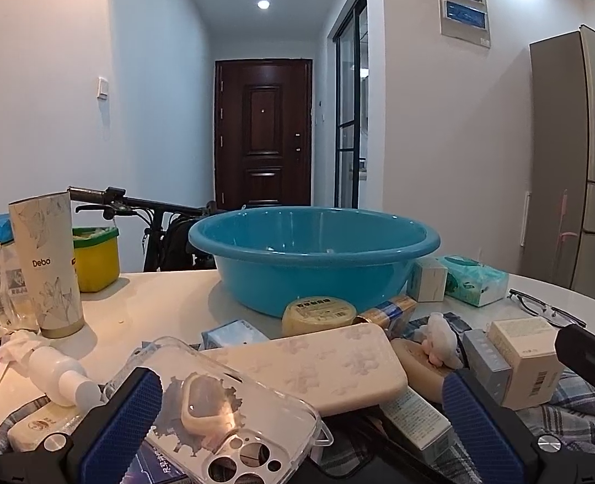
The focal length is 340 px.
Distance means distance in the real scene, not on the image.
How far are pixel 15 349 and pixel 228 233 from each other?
356mm

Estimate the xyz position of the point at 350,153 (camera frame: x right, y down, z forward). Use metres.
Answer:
(0.424, -0.710, 2.635)

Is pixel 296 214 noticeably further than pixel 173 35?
No

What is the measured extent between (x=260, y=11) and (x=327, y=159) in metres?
1.74

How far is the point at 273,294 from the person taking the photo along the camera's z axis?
14.65 inches

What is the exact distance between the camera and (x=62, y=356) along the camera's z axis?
202 mm

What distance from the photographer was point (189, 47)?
2.48 m

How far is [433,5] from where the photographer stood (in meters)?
1.36

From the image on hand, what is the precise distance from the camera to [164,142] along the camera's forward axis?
205.8 centimetres

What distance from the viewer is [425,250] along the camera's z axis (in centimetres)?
35.9

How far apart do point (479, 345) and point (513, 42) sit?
2040 millimetres

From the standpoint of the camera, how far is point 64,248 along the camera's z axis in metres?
0.32

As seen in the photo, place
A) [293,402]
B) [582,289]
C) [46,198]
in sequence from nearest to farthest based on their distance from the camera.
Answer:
[293,402] → [46,198] → [582,289]

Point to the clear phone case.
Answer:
(225, 423)

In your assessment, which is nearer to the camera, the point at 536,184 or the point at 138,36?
the point at 138,36

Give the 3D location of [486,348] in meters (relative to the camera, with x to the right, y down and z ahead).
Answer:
(0.152, 0.083, 0.232)

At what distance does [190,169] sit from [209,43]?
169.8cm

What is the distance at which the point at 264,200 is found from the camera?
4.20 m
